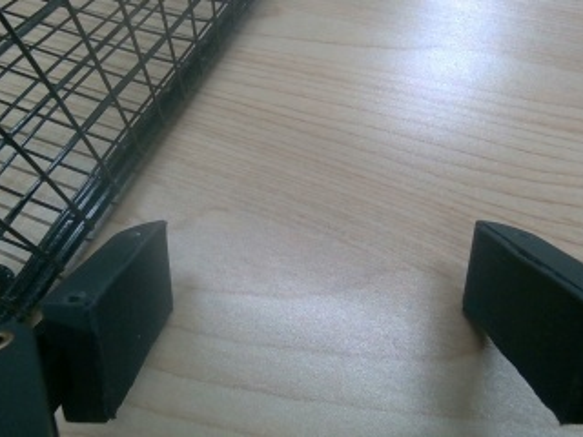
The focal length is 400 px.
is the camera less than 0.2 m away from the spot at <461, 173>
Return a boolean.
True
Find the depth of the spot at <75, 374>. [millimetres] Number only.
62
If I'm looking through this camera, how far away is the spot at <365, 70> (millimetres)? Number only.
146
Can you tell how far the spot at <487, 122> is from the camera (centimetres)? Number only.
13.4
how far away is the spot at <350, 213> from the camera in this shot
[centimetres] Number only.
11.6
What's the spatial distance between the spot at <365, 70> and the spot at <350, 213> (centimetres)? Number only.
6.2
